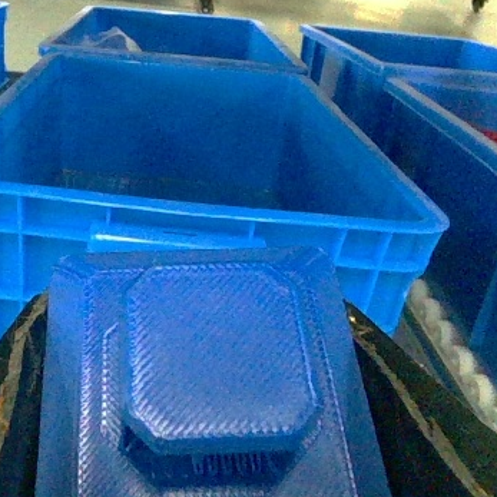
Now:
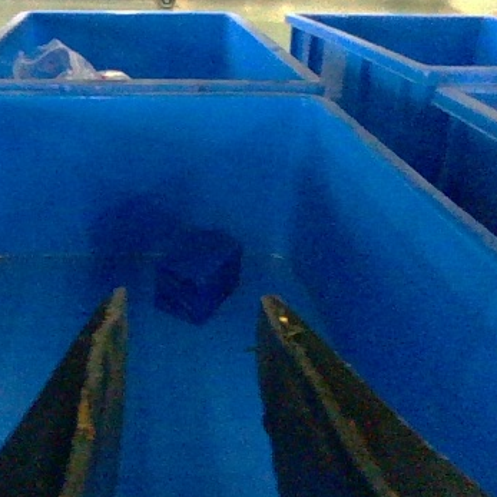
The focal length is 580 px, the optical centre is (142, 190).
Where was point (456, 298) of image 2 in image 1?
[349, 175]
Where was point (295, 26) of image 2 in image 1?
[306, 34]
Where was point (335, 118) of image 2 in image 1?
[310, 89]
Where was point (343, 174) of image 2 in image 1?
[308, 122]
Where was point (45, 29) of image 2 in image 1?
[104, 20]
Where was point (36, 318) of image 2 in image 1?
hidden
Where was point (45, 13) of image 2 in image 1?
[106, 8]
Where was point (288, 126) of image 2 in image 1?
[279, 95]
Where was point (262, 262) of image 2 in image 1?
[254, 192]
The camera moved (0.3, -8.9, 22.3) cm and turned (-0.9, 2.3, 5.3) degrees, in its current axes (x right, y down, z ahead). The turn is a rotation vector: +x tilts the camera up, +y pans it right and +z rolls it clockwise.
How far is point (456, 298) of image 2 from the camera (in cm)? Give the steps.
Match in image 1: (349, 175)
Lens distortion: small
Corrected for the turn = (349, 175) rotated by (0.9, -2.3, -5.3) degrees = (321, 148)
Parallax in y = 148 − 298 = -150 px
Pixels from centre = 148 − 190 = -42 px
Depth = (focal length × move down − pixels from centre × move ahead) / parallax = (580 × (-8.9) − (-42) × 22.3) / (-150) = (-5162 − (-936.6)) / (-150) = -4225.4 / (-150) = 28.2 cm
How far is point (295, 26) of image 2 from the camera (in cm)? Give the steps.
Match in image 1: (306, 34)
Lens distortion: small
Corrected for the turn = (306, 34) rotated by (0.9, -2.3, -5.3) degrees = (266, 12)
Parallax in x = 266 − 295 = -29 px
Pixels from centre = 266 − 142 = 124 px
Depth = (focal length × move right − pixels from centre × move ahead) / parallax = (580 × 0.3 − 124 × 22.3) / (-29) = (174 − 2765.2) / (-29) = -2591.2 / (-29) = 89.4 cm
